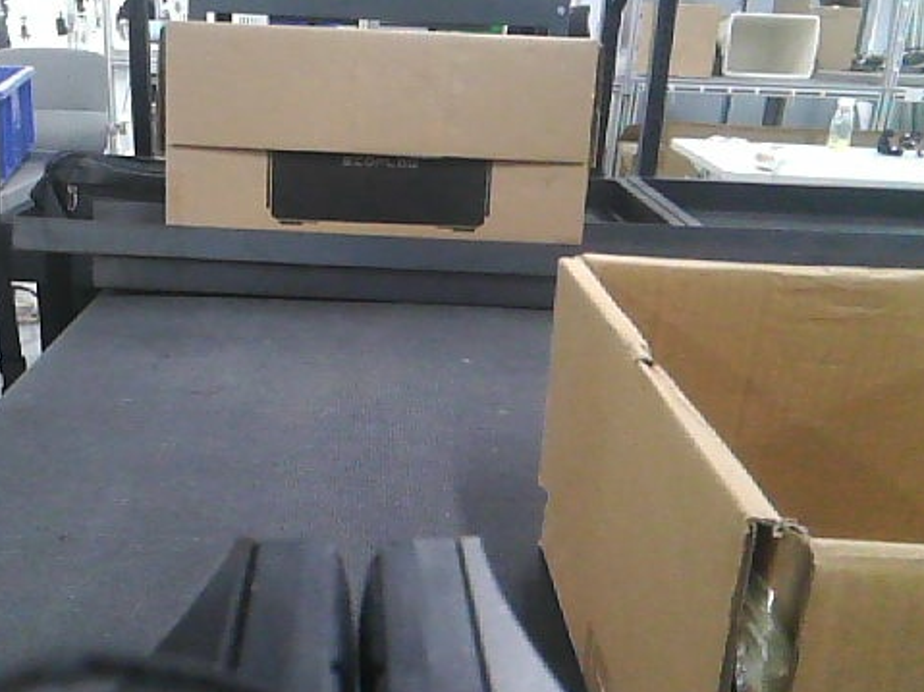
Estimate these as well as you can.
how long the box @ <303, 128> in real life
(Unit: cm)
44.4 cm
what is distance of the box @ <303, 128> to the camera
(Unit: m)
0.999 m
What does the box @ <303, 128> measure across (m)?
0.210 m
